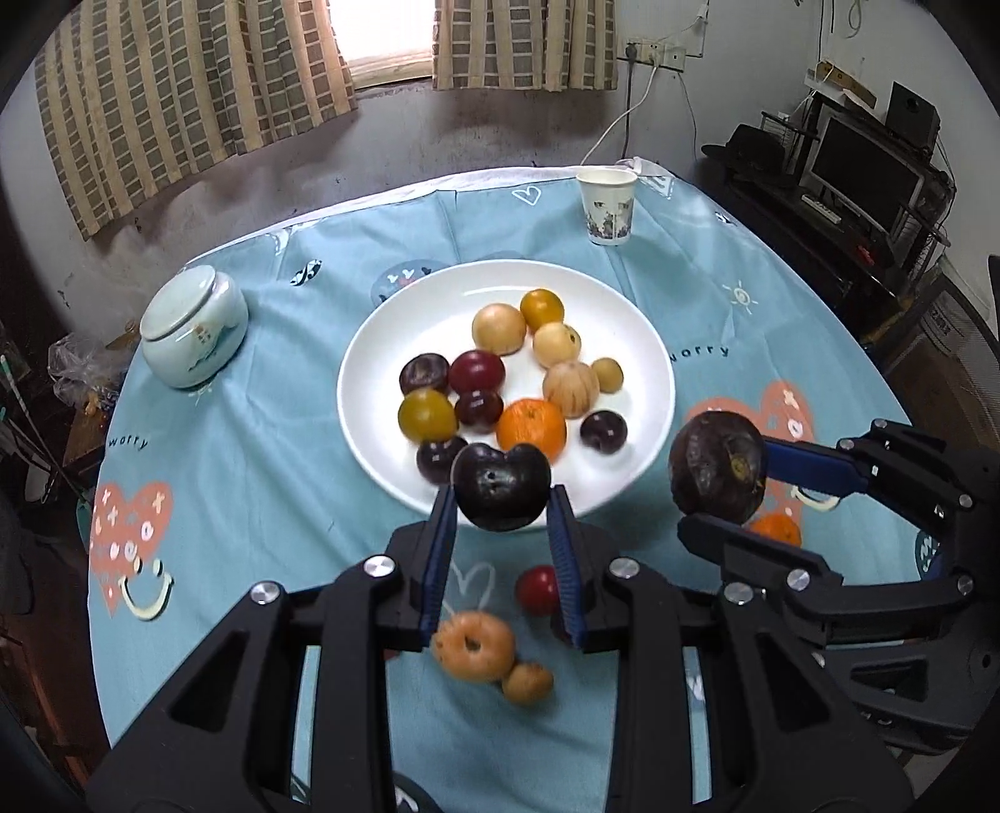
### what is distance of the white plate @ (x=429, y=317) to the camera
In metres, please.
0.339 metres.

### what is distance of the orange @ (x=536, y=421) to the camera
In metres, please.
0.238 metres.

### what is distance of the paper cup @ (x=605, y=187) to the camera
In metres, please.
0.364 metres.

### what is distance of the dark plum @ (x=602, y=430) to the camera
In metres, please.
0.249 metres.

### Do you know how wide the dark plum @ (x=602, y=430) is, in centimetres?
3.2 centimetres.

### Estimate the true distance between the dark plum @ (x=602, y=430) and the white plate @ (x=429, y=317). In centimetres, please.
18.5 centimetres.

